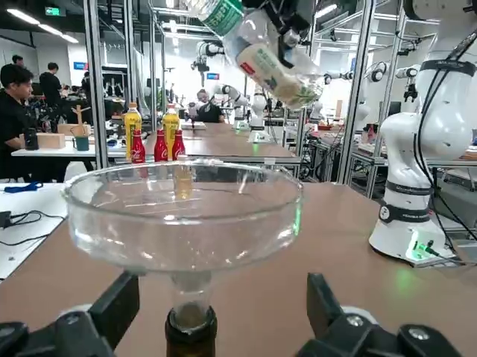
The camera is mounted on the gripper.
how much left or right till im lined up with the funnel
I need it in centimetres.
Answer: Left 1.1 cm.
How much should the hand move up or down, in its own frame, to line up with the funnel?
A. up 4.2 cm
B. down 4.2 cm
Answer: A
